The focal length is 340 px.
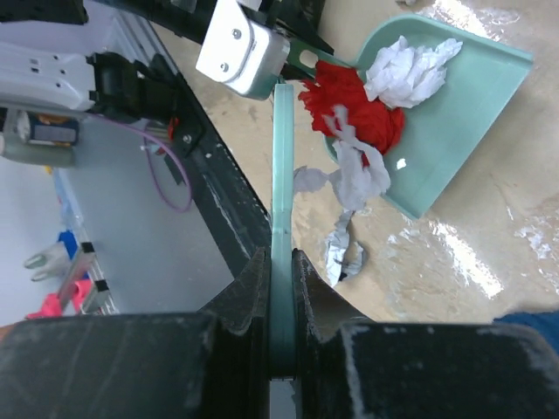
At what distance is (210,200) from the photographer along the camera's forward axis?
546 millimetres

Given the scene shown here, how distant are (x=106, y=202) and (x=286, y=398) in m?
0.585

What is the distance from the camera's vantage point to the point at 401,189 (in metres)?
0.313

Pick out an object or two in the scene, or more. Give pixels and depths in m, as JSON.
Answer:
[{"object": "grey shred", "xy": [343, 247], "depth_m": 0.393}, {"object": "dustpan", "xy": [472, 96], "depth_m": 0.267}, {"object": "brush", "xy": [280, 175], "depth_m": 0.157}]

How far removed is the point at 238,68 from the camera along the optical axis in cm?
20.3

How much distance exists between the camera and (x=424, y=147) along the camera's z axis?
295 mm

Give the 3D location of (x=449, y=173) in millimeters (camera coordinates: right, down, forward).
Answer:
(134, -34, 281)

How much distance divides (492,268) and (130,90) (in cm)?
51.1

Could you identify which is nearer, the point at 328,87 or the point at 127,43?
the point at 328,87

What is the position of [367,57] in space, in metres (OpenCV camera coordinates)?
(0.073, -0.143, 0.309)

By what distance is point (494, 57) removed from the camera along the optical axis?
0.253m

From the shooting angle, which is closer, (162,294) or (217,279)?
(217,279)

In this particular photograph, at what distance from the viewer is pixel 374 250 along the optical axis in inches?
15.16

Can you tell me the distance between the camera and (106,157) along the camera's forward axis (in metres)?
0.763

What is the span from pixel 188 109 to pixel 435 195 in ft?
1.412

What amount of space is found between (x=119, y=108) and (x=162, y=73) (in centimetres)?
14.3

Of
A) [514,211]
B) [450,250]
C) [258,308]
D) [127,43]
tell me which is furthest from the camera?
[127,43]

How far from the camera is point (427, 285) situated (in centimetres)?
35.0
